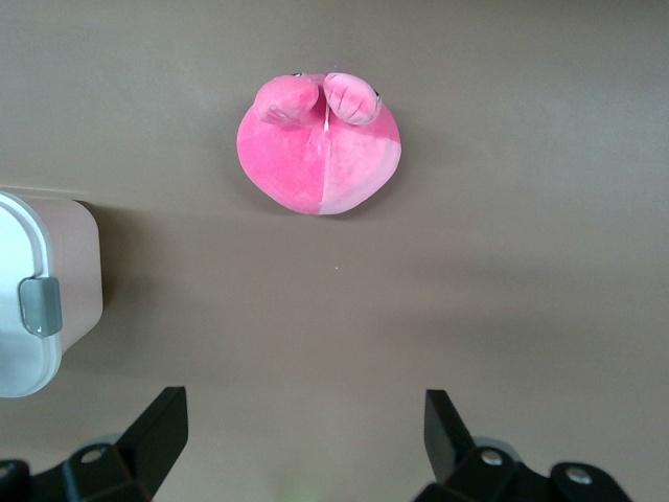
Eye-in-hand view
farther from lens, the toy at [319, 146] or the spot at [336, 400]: the spot at [336, 400]
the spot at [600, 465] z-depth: 62.5 cm
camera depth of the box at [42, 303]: 40.6 cm
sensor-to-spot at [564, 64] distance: 50.5 cm
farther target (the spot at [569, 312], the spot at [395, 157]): the spot at [569, 312]
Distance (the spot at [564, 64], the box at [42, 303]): 66.1 cm
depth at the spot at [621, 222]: 54.5 cm
